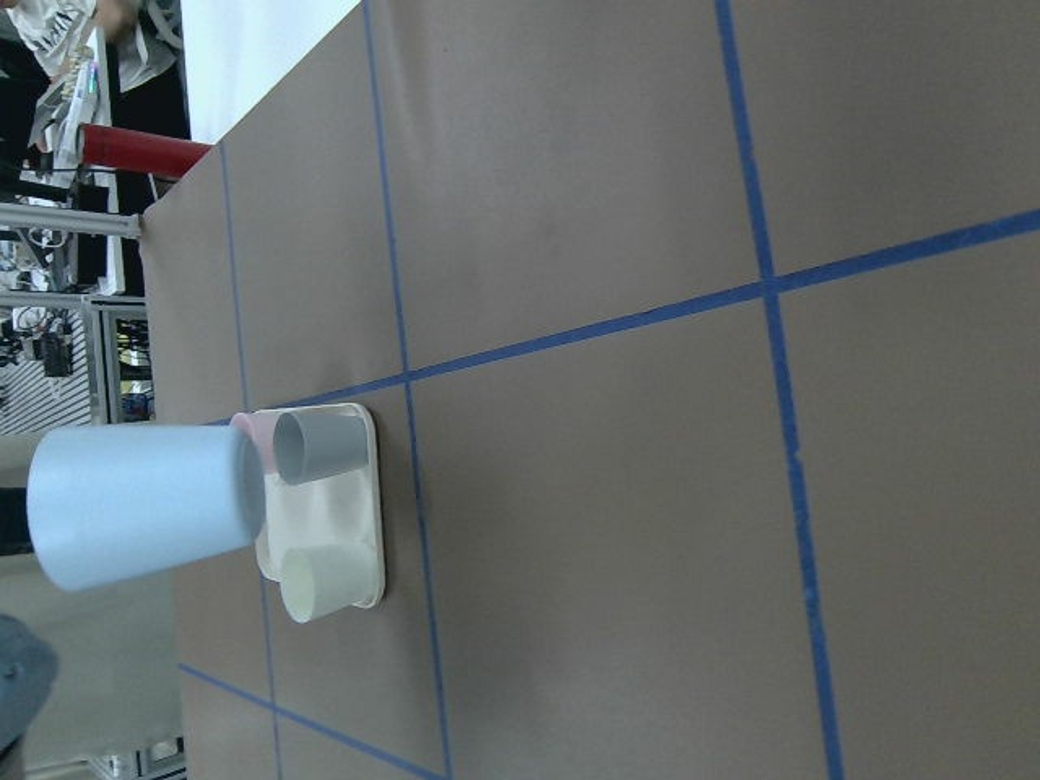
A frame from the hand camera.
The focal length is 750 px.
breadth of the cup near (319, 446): 68mm
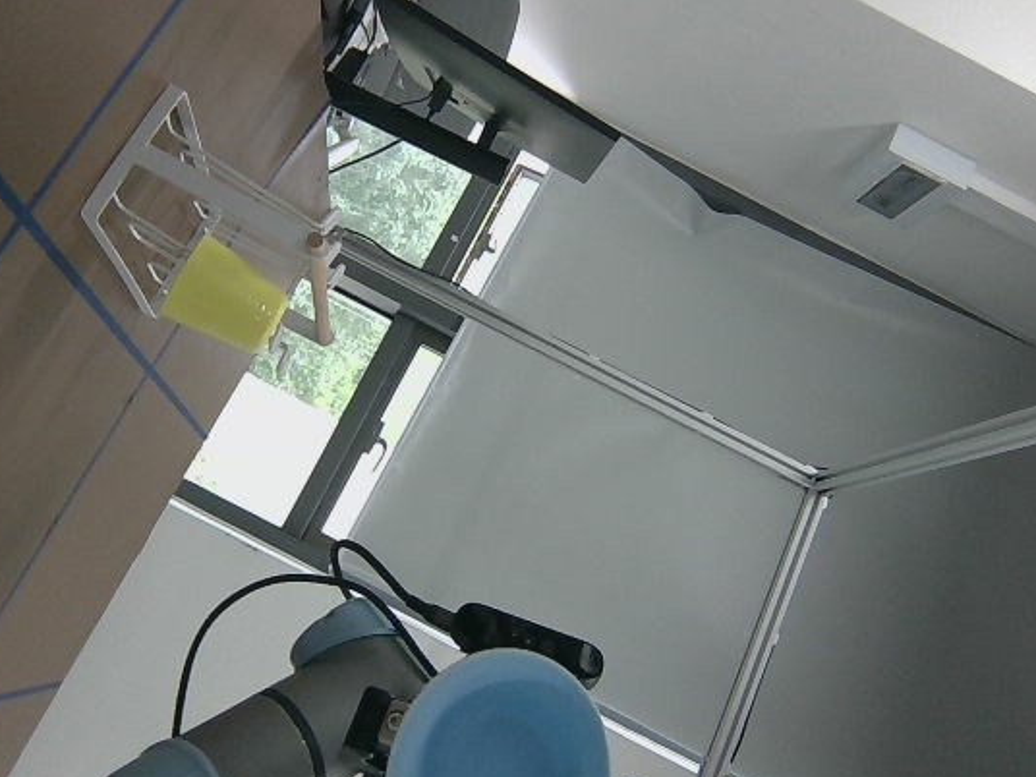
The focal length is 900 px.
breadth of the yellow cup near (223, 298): 83mm
